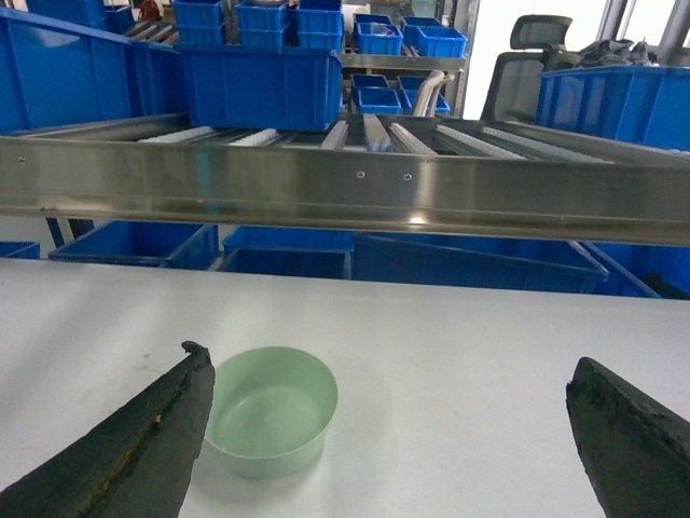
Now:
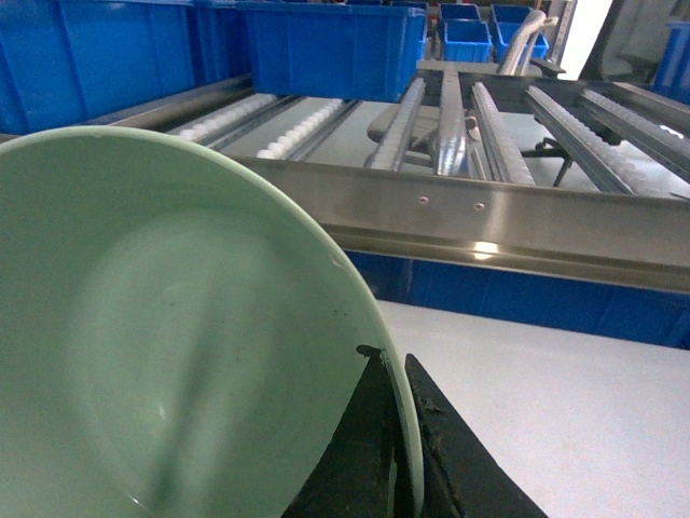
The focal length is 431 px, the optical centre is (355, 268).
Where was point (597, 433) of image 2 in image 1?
[527, 356]
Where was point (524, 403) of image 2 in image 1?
[464, 340]
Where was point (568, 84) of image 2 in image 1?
[470, 123]
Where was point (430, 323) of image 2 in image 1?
[375, 292]
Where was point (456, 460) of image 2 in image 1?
on the gripper
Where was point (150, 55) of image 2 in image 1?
[91, 83]
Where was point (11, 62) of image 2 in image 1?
out of view
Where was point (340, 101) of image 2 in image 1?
[274, 131]
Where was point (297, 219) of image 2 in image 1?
moved
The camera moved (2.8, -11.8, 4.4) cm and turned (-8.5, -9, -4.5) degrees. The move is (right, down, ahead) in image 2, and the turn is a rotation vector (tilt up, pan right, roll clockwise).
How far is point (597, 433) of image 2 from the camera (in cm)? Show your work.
Same point in image 1: (527, 356)
Lens distortion: small
Without the rotation = (527, 356) rotated by (8.5, 9, 4.5) degrees = (601, 312)
Disparity in y = 312 - 433 = -121 px
Pixels from centre = 312 - 268 = 44 px
Depth = (focal length * move down - pixels from centre * move ahead) / disparity = (431 * (-11.8) - 44 * 4.4) / (-121) = (-5085.8 - 193.6) / (-121) = -5279.4 / (-121) = 43.6 cm
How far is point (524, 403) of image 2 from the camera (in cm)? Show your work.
Same point in image 1: (464, 340)
Lens distortion: small
Without the rotation = (464, 340) rotated by (8.5, 9, 4.5) degrees = (534, 289)
Disparity in y = 289 - 403 = -114 px
Pixels from centre = 289 - 268 = 21 px
Depth = (focal length * move down - pixels from centre * move ahead) / disparity = (431 * (-11.8) - 21 * 4.4) / (-114) = (-5085.8 - 92.4) / (-114) = -5178.2 / (-114) = 45.4 cm
